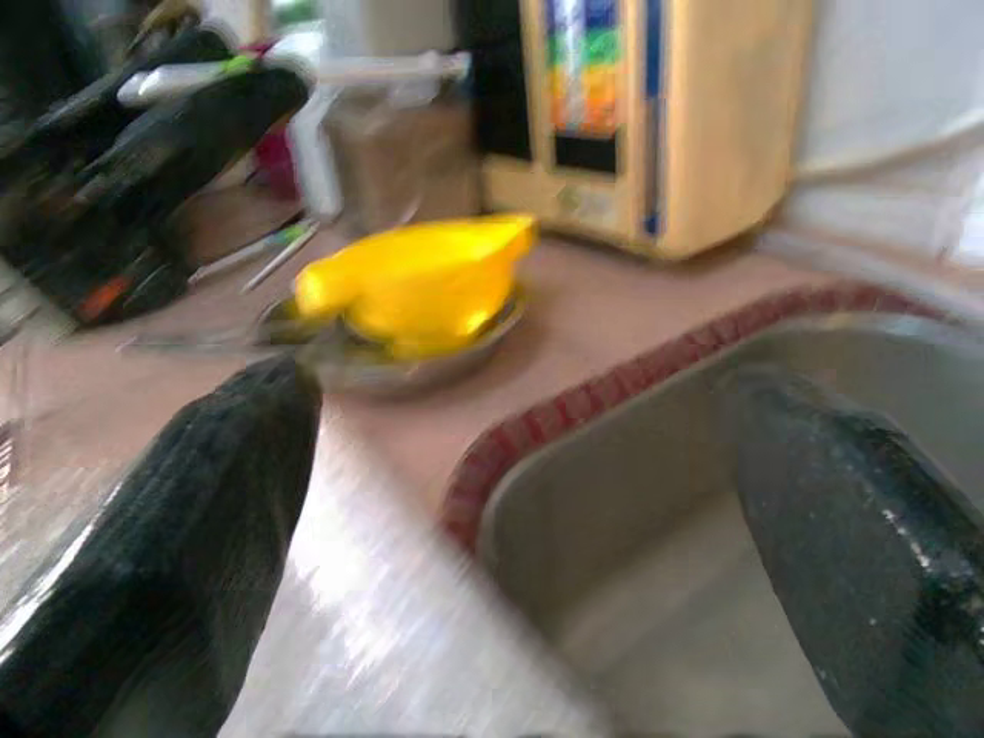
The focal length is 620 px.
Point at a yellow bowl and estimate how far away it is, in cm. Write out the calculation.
Position in the image: (418, 288)
Edge pixels: (298, 306), (515, 279)
Size in the image = sqrt((515 - 298)^2 + (306 - 279)^2) = 219 px
Actual size: about 12.2 cm
Distance from the camera = focal length * actual size / size in the image = 620 * 12.2 / 219 = 34.5 cm
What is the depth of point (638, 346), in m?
0.358
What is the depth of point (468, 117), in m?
0.519
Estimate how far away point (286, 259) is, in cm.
55.9
